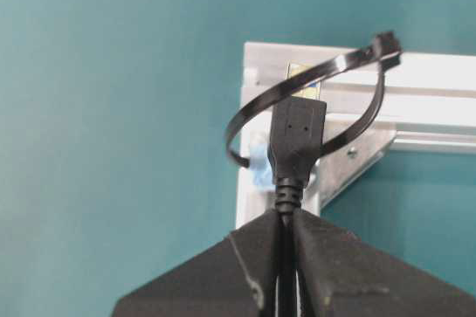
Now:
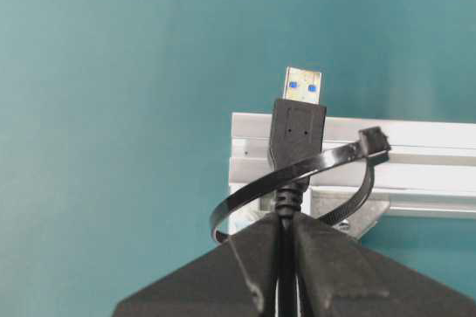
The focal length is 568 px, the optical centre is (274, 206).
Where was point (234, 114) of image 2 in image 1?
[247, 45]
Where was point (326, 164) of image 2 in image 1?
[337, 69]
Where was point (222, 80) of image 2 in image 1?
[233, 17]
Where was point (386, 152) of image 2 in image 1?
[399, 54]
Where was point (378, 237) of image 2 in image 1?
[384, 171]
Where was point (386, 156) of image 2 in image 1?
[398, 60]
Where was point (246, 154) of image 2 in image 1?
[258, 83]
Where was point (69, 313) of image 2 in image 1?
[84, 236]
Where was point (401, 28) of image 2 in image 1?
out of view
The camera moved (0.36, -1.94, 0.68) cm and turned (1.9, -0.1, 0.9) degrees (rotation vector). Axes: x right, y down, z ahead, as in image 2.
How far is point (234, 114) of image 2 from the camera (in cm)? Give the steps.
In image 1: (247, 45)
Lens distortion: small
Corrected for the turn = (247, 45) rotated by (-1.9, 0.1, -0.9) degrees = (246, 66)
Shift in y = 66 − 114 = -48 px
Pixels from centre = 66 − 206 = -140 px
Depth = (focal length × move down − pixels from centre × move ahead) / shift = (568 × (-1.94) − (-140) × 0.68) / (-48) = (-1101.92 − (-95.2)) / (-48) = -1006.72 / (-48) = 21.0 cm
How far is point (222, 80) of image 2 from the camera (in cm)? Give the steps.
In image 1: (233, 17)
Lens distortion: small
Corrected for the turn = (233, 17) rotated by (-1.9, 0.1, -0.9) degrees = (232, 38)
Shift in y = 38 − 80 = -42 px
Pixels from centre = 38 − 206 = -168 px
Depth = (focal length × move down − pixels from centre × move ahead) / shift = (568 × (-1.94) − (-168) × 0.68) / (-42) = (-1101.92 − (-114.24)) / (-42) = -987.68 / (-42) = 23.5 cm
